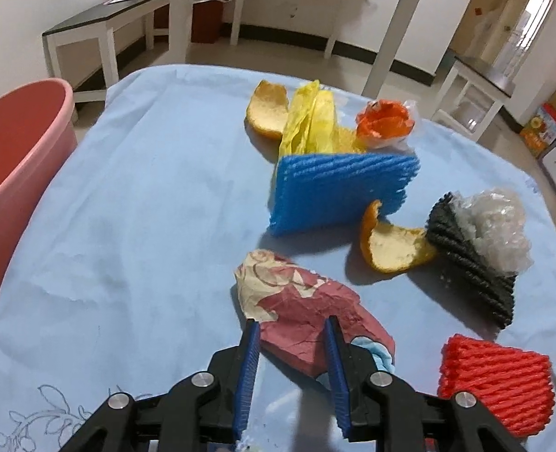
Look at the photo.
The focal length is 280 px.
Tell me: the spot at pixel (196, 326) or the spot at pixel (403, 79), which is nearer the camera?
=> The spot at pixel (196, 326).
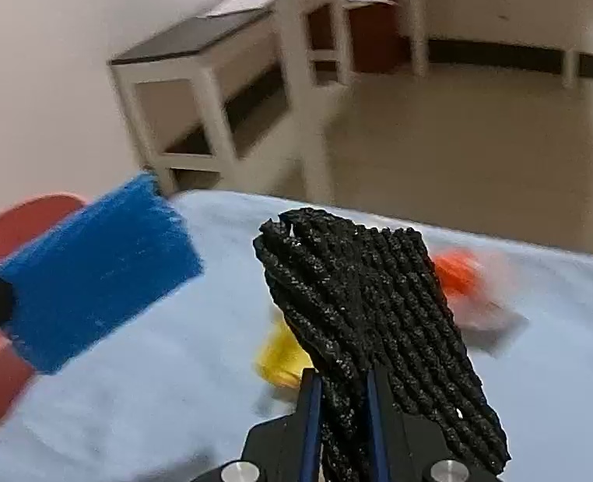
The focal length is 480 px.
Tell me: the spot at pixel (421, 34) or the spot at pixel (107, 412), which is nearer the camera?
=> The spot at pixel (107, 412).
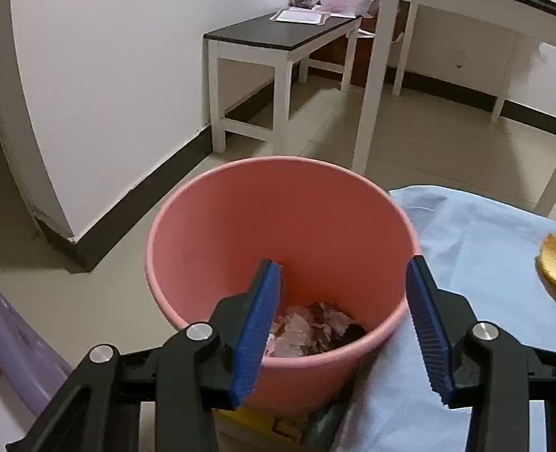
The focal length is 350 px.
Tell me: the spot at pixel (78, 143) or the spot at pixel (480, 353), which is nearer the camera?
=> The spot at pixel (480, 353).
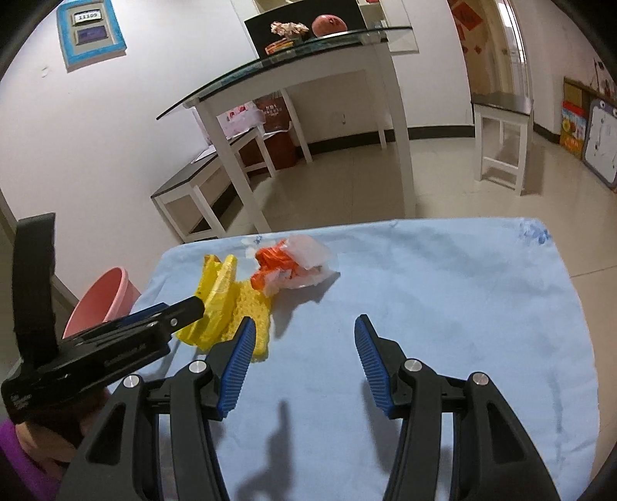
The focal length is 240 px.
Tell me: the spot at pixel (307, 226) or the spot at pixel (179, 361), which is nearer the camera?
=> The spot at pixel (179, 361).
